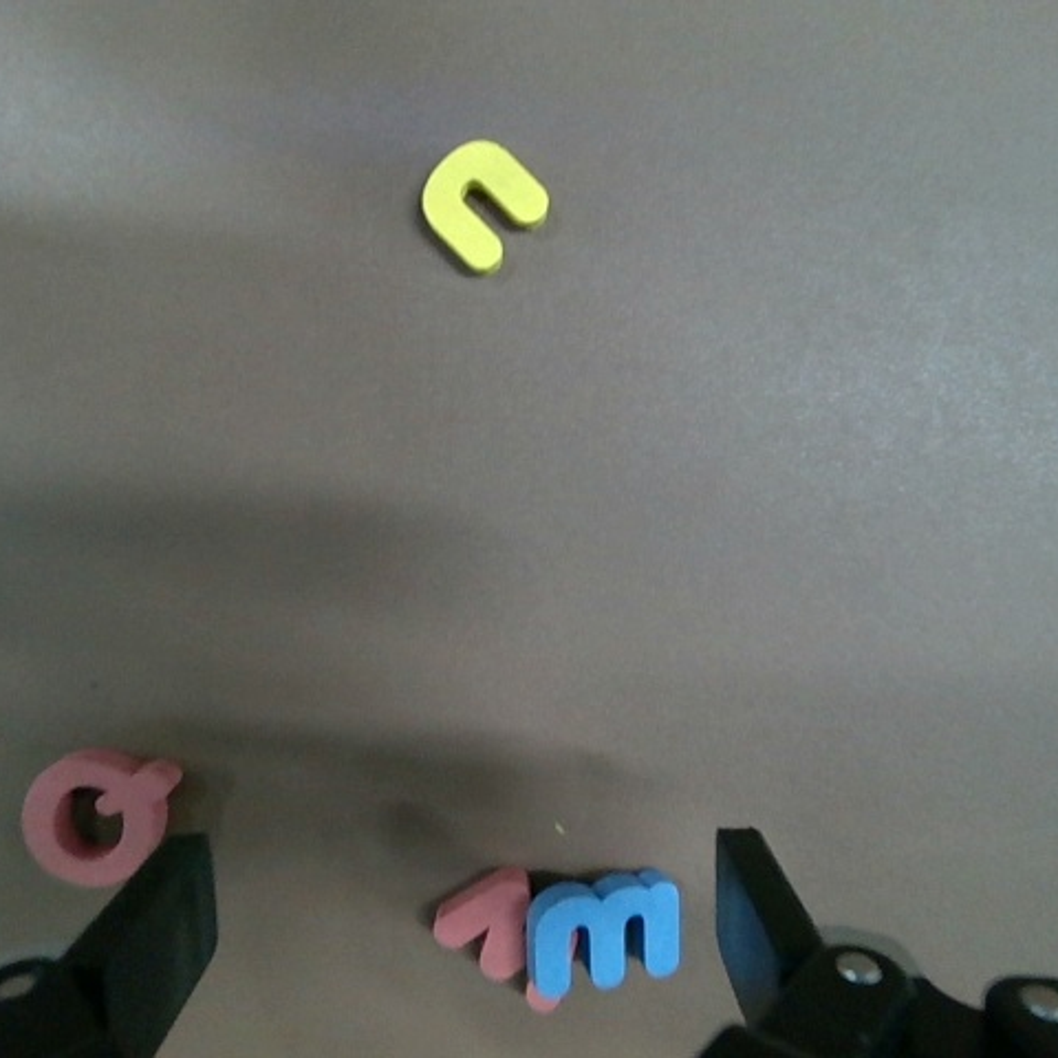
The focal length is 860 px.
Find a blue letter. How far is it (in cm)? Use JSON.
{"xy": [642, 898], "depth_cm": 20.2}
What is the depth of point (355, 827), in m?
0.213
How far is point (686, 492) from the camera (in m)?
0.204
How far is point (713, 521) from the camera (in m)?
0.204
